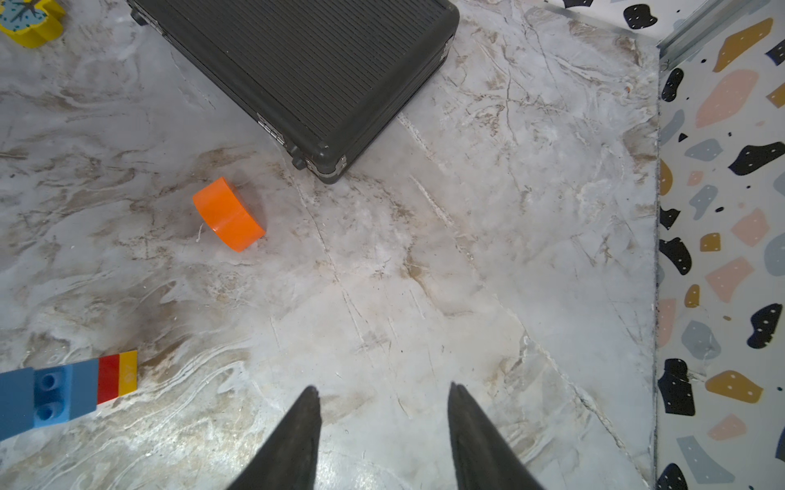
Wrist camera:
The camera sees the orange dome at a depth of 24.3 centimeters.
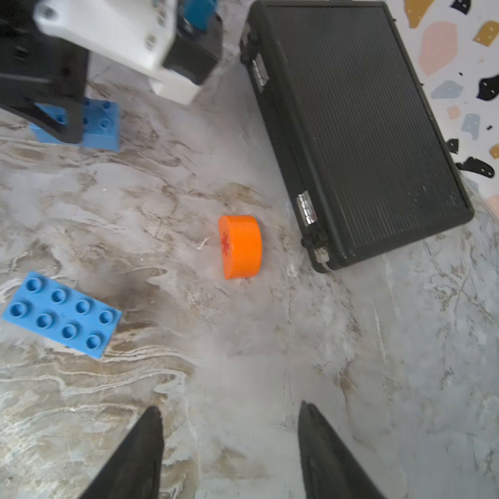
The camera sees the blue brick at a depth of 18.9 centimeters.
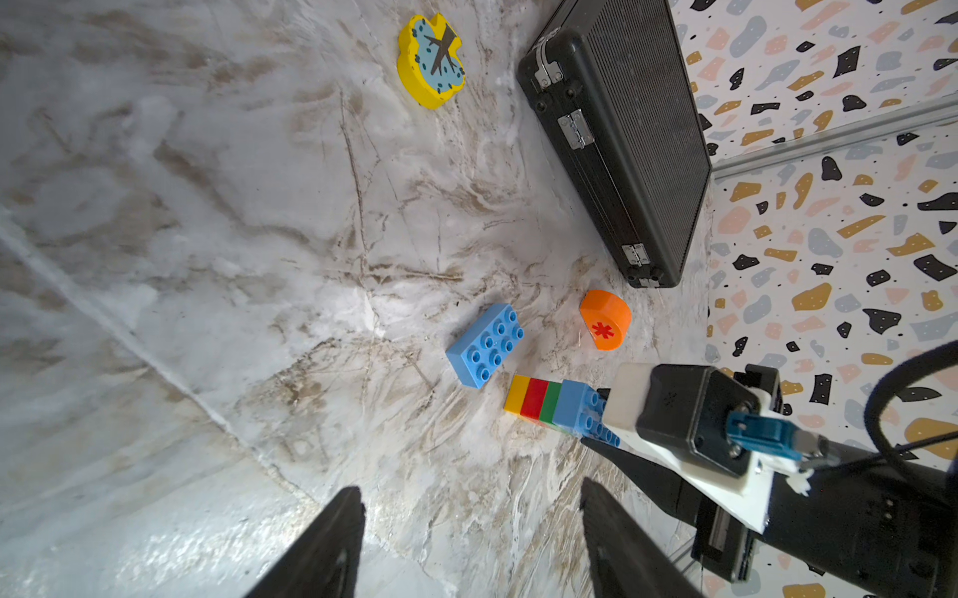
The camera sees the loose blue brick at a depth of 25.2 centimeters.
